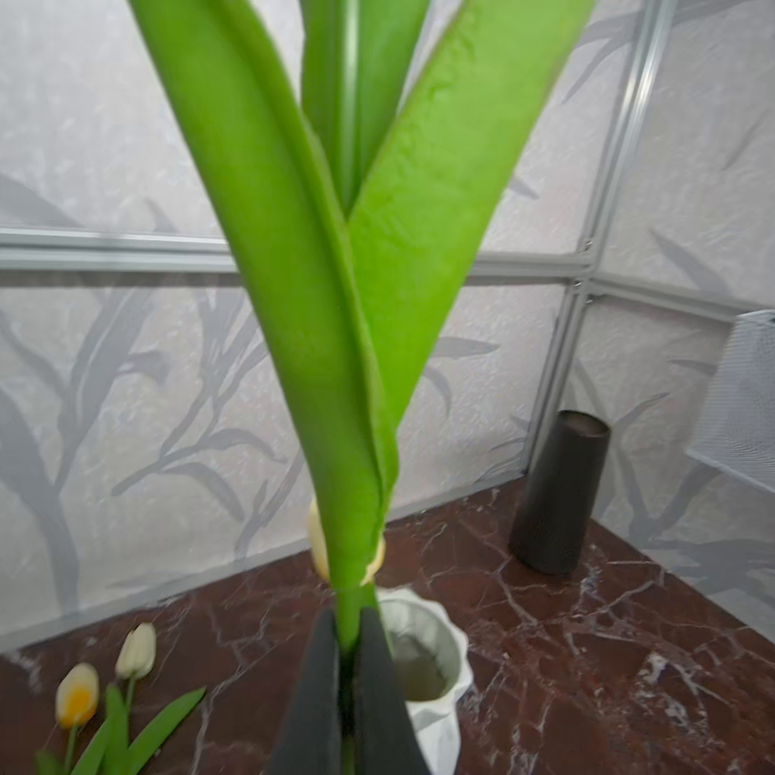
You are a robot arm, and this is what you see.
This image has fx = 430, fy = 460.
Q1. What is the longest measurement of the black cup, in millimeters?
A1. It's 223 millimetres long.

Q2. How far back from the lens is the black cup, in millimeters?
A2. Around 587 millimetres.

